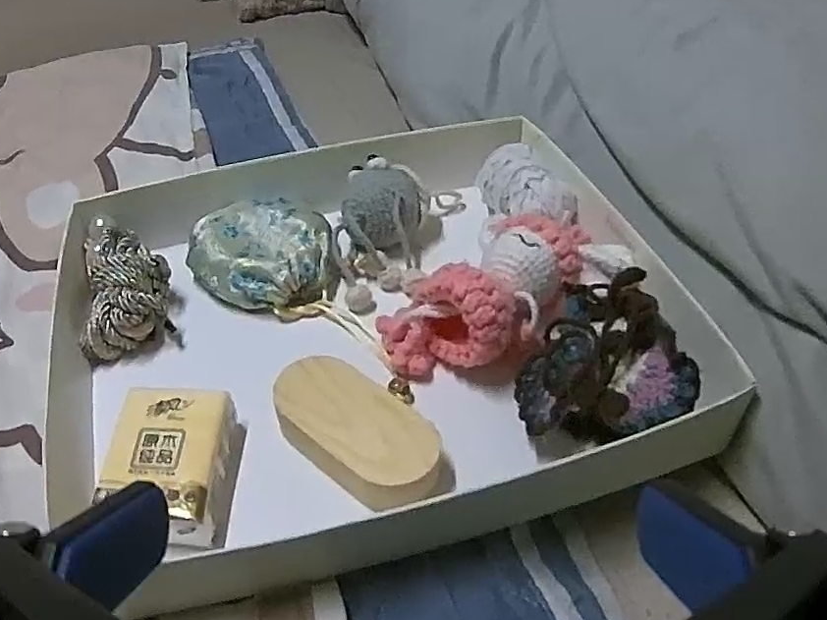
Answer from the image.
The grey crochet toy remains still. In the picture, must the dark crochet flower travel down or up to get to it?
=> Up
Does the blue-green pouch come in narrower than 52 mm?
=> No
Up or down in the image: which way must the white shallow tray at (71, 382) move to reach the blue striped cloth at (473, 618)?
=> Down
